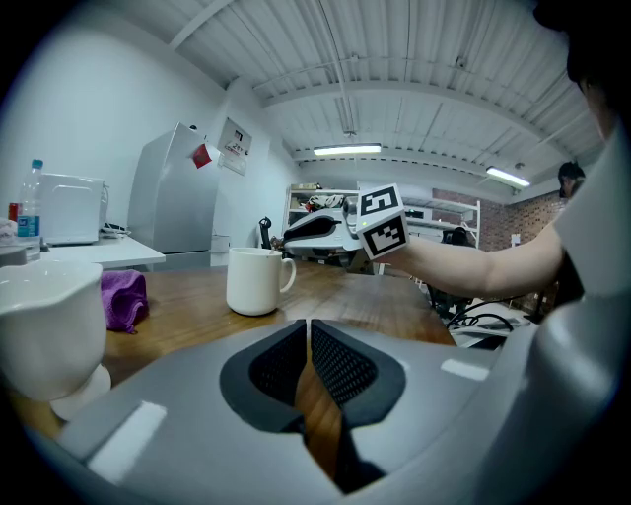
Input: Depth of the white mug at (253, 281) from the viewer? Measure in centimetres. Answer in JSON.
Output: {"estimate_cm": 19.3}
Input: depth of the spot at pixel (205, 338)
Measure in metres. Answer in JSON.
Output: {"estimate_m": 0.129}
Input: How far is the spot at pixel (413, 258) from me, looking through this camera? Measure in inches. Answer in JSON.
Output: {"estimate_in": 8.0}
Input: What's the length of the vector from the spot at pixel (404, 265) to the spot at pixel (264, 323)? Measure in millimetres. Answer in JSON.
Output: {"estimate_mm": 227}
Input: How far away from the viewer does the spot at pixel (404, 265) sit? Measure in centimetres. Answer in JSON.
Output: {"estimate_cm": 21.5}
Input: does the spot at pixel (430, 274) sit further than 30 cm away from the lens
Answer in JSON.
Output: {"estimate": false}
